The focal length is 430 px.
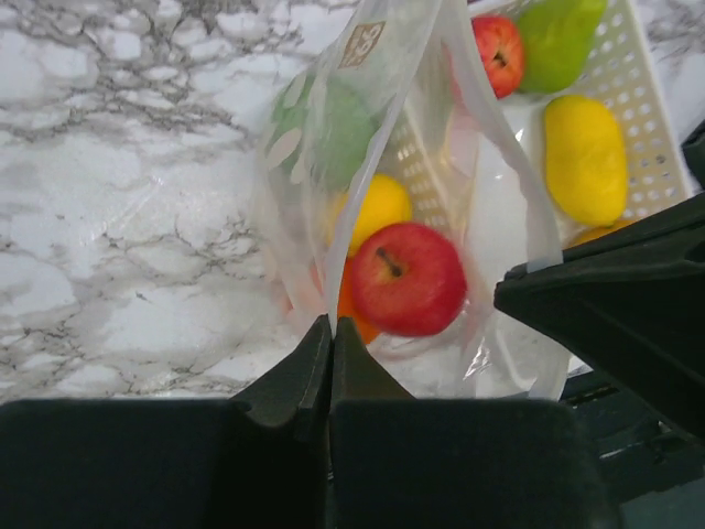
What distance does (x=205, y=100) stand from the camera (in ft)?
1.126

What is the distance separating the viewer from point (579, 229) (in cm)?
41.6

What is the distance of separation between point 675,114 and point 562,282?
0.437m

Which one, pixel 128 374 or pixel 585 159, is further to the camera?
pixel 585 159

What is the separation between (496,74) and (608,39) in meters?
0.115

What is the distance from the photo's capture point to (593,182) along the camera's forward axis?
1.222ft

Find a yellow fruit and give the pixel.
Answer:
[377, 207]

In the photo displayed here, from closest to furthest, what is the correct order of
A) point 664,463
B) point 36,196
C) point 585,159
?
point 36,196
point 585,159
point 664,463

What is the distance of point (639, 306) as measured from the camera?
0.425 feet

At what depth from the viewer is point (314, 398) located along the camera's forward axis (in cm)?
7.9

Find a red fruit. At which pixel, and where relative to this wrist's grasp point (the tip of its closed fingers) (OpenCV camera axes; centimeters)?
(498, 53), offset (11.7, -18.6, 18.1)

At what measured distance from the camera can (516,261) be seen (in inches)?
16.05

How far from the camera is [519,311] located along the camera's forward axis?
0.547 ft

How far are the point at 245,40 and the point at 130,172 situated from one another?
0.460ft

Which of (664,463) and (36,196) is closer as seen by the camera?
(36,196)

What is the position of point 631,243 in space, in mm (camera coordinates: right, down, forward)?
(85, -8, 132)

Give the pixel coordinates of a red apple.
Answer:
(408, 278)

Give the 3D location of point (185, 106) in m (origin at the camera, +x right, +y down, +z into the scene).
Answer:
(-0.135, -0.130, 0.340)

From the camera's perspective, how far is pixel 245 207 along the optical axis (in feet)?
1.166

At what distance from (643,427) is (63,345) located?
22.30 inches
